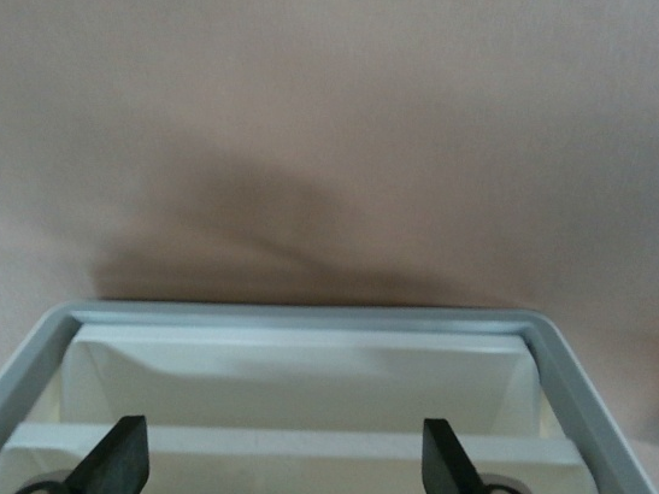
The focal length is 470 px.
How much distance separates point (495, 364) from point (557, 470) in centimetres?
7.0

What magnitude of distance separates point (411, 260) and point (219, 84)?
0.426ft

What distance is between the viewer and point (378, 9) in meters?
0.190

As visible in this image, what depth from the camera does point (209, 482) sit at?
213 mm

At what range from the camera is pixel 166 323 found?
257 mm

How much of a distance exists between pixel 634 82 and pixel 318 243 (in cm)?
15.7

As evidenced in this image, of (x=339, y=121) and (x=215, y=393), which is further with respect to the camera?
(x=215, y=393)

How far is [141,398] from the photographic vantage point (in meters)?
0.282

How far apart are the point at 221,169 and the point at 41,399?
145 millimetres

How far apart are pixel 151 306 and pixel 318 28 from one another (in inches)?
6.78

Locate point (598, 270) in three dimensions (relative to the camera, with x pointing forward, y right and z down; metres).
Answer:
(0.252, 0.143, 0.013)

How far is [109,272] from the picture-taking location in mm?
265

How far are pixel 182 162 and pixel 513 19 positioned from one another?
0.157 meters

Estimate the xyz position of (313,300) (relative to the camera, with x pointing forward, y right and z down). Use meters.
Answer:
(0.271, -0.009, 0.031)

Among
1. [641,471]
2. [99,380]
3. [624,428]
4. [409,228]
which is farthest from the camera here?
[624,428]

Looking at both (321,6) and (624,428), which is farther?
(624,428)

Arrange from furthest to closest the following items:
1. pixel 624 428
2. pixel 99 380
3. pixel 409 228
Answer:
pixel 624 428 → pixel 99 380 → pixel 409 228

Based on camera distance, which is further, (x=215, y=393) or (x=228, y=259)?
(x=215, y=393)

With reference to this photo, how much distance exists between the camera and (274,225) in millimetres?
245

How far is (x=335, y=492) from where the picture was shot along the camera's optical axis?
0.214 meters

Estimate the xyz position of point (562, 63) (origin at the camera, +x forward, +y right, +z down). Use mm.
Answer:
(198, 96, -76)

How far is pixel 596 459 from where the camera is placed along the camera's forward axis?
0.633ft

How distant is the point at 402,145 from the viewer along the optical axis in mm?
219
